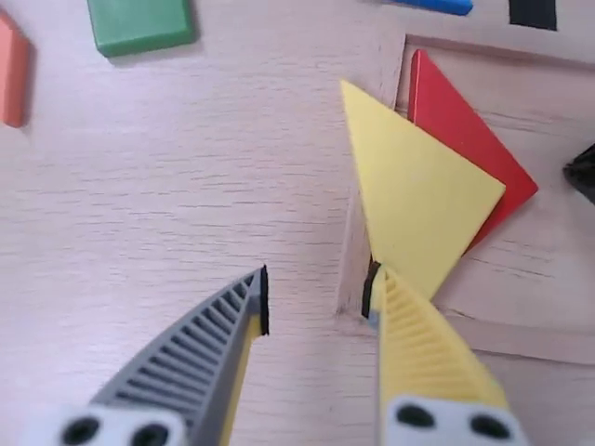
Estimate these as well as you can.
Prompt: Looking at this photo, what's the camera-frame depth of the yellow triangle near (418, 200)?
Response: 15.1 centimetres

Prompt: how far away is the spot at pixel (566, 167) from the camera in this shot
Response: 15.7 centimetres

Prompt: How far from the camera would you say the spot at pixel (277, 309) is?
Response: 16.3 centimetres

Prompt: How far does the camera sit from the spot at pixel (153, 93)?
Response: 16.3 centimetres

